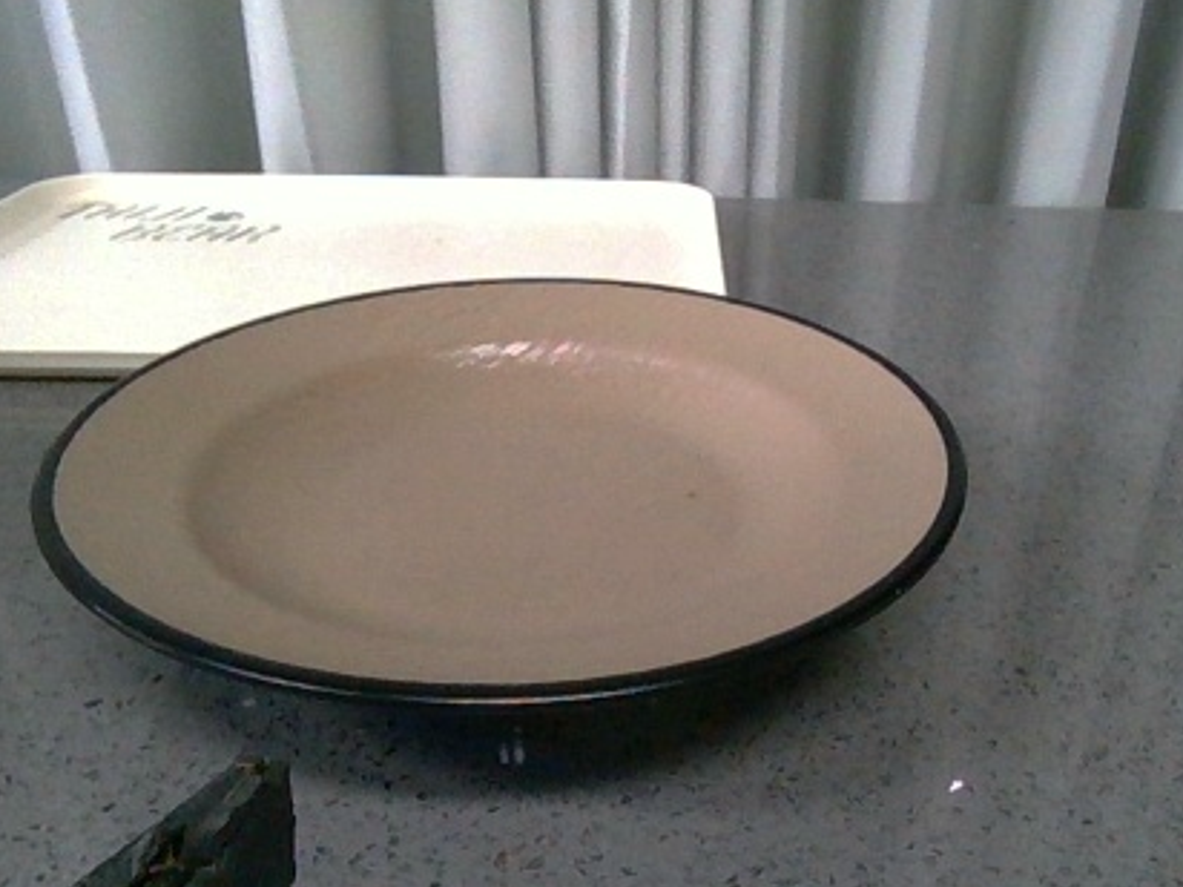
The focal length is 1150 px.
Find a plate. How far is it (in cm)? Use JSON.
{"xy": [512, 492], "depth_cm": 32.6}
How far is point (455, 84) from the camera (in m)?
0.674
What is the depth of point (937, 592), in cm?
31.8
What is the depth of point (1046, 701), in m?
0.275
